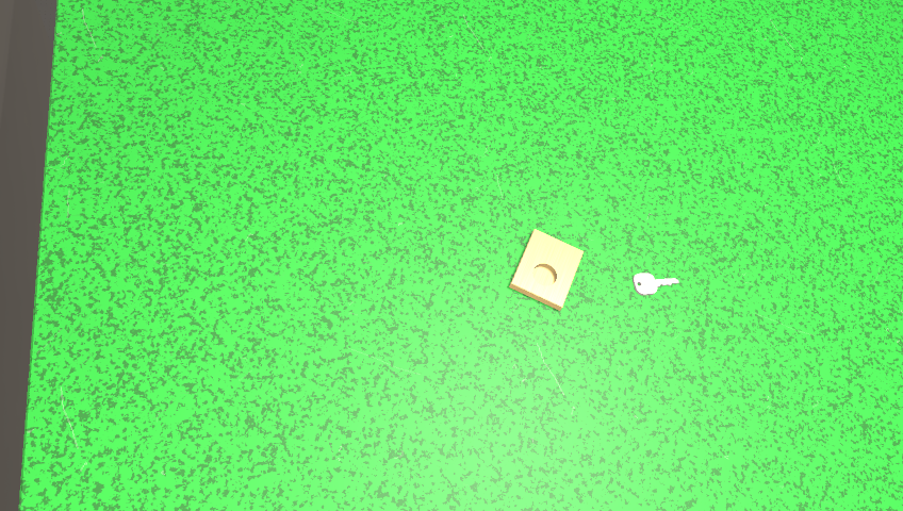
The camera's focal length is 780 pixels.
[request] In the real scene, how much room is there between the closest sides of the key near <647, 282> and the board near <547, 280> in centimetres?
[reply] 5.2
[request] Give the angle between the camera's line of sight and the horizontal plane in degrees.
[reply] 60
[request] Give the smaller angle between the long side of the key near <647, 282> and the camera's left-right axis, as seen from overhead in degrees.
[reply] 9
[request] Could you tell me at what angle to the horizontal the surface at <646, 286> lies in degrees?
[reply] 0
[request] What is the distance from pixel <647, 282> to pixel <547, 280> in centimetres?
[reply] 9.5
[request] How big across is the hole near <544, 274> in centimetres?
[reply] 2.2
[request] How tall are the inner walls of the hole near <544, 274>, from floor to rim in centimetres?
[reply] 0.6
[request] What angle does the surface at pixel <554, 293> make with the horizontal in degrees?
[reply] 0
